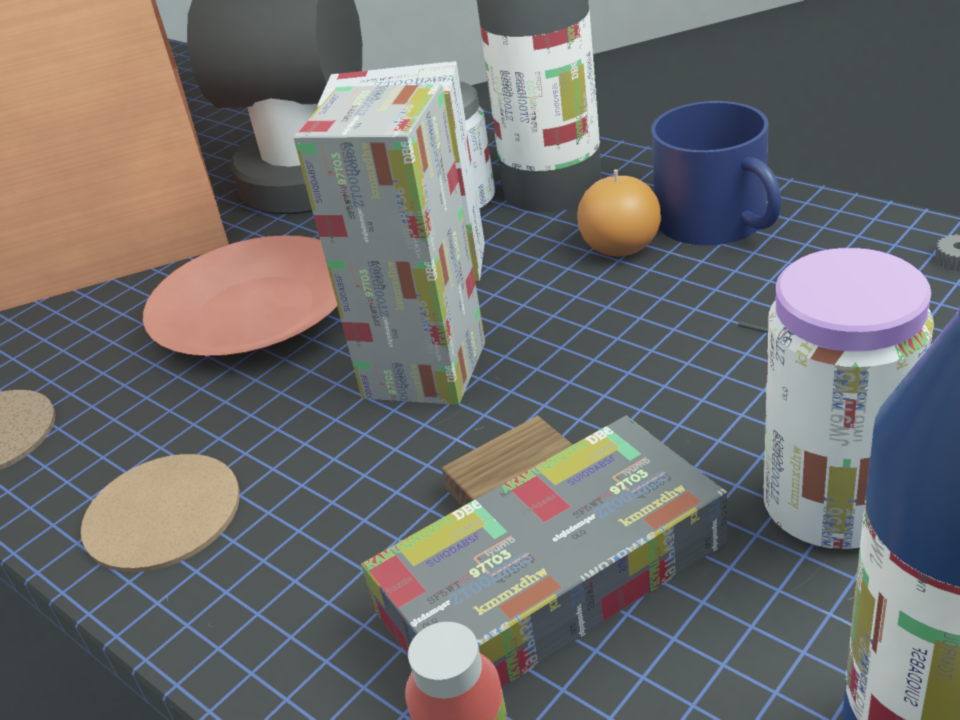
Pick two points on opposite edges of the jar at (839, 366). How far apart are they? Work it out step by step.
True size ≈ 15.9 cm
Opposite edges: (797, 537), (869, 250)
Size in the image = √((869 - 797)² + (537 - 250)²) = 296 px
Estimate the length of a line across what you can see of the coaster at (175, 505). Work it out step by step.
True size ≈ 9.9 cm
Opposite edges: (86, 550), (234, 476)
Size in the image = √((234 - 86)² + (550 - 476)²) = 165 px
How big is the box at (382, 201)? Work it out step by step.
True size ≈ 21.1 cm
Opposite edges: (363, 86), (416, 401)
Size in the image = √((416 - 363)² + (401 - 86)²) = 319 px
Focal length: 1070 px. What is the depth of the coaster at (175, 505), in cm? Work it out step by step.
Depth = focal length × true size / size in the image = 1070 × 9.9 / 165 = 64.2 cm
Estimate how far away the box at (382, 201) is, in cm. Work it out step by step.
Depth = focal length × true size / size in the image = 1070 × 21.1 / 319 = 70.8 cm
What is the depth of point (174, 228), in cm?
92.2
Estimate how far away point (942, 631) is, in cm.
38.7
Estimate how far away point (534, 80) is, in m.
0.85
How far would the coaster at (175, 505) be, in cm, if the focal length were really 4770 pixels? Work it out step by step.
Depth = focal length × true size / size in the image = 4770 × 9.9 / 165 = 286.2 cm
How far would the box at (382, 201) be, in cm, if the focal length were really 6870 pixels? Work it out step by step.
Depth = focal length × true size / size in the image = 6870 × 21.1 / 319 = 454.4 cm
